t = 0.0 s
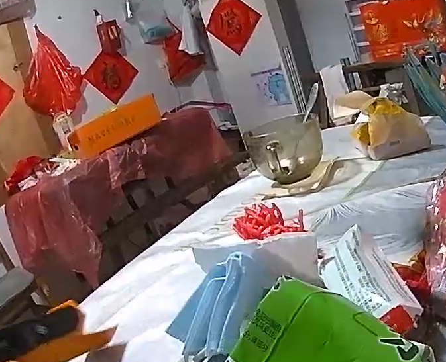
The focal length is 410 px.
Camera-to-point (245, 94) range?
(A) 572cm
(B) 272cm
B
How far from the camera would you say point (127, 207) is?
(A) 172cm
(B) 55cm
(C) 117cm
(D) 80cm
A
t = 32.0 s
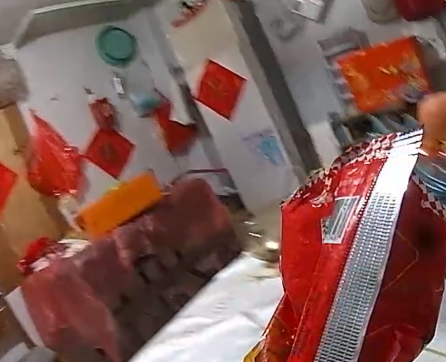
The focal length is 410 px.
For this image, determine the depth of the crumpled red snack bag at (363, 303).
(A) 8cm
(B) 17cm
A
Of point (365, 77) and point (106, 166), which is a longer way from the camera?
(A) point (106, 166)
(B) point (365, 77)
A
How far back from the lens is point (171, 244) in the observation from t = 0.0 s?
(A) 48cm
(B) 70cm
A
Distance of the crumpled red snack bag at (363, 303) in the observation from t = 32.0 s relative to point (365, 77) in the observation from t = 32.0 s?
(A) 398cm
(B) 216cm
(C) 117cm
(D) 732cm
B
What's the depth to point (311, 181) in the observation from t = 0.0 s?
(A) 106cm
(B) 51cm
B
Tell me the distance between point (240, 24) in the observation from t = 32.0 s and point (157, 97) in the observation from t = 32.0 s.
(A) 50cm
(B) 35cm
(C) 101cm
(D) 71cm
C
